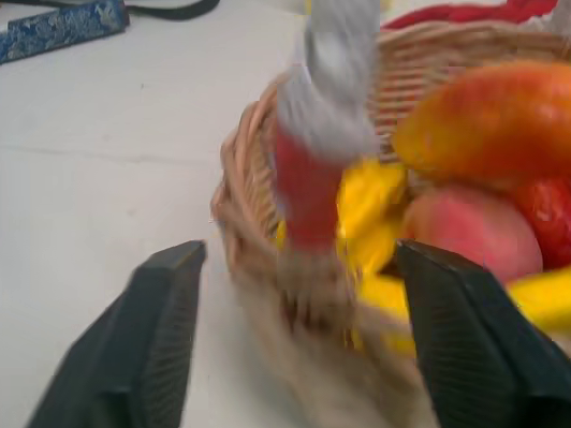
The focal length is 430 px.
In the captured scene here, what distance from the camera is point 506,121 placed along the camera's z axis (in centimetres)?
16.6

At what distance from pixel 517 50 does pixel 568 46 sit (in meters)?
0.024

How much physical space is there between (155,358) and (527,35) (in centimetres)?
26.2

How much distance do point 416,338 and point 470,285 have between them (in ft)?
0.075

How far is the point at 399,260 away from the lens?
10.1 cm

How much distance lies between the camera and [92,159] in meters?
0.337

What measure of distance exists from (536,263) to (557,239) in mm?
14

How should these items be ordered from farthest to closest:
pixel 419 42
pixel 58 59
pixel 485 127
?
pixel 58 59
pixel 419 42
pixel 485 127

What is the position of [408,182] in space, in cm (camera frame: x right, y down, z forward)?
(6.6, -1.7, 23.0)

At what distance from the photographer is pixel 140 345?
61mm

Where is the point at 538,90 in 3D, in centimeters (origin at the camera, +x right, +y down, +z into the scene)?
(9.5, -4.7, 16.2)

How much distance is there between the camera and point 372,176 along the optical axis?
0.230m

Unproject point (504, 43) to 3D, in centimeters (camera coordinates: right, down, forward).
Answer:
(12.5, -9.8, 24.5)

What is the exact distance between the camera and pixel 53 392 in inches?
2.32

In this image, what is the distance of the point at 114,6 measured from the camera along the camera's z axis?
1.646 feet

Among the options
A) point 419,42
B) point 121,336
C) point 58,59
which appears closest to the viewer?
point 121,336

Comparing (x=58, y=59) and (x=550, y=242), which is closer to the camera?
(x=550, y=242)

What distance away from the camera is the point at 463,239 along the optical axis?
0.598 ft

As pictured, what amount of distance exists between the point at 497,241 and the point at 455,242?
0.018 meters

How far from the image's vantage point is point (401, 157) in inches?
8.85

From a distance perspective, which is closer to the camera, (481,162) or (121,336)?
(121,336)

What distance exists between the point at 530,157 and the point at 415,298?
0.110m

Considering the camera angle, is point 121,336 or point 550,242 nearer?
point 121,336
